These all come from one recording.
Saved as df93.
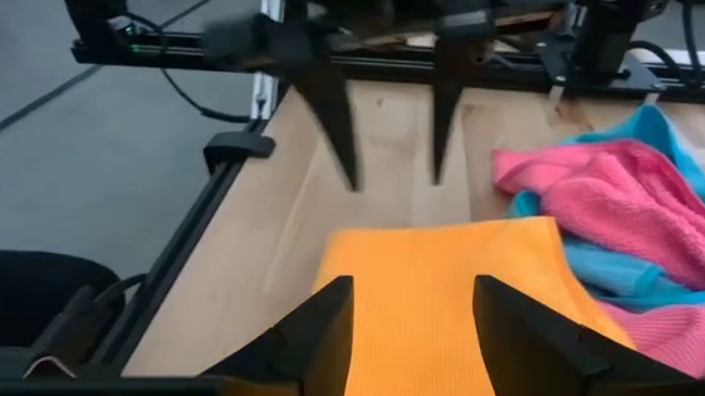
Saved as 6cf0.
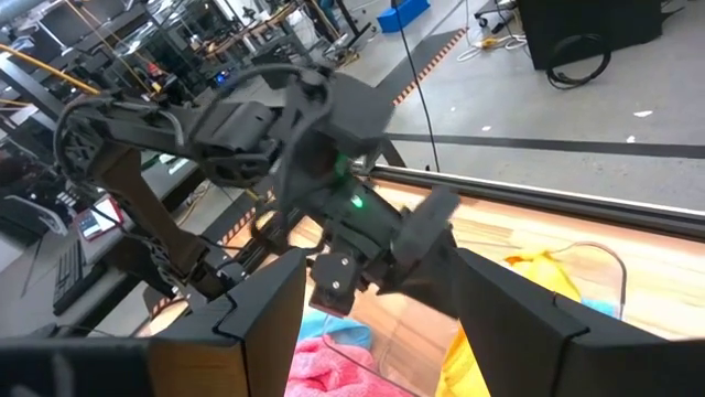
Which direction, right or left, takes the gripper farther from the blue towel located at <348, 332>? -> Right
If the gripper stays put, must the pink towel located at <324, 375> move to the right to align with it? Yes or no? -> Yes
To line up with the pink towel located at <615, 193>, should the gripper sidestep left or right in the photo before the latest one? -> Right
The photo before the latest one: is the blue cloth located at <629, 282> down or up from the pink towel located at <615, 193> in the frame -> Down
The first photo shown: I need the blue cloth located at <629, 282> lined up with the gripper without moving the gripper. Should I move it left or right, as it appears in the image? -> Left
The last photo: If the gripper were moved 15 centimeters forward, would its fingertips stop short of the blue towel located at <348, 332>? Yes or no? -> Yes
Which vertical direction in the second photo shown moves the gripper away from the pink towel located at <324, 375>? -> Up
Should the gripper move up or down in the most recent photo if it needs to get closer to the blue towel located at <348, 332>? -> Down
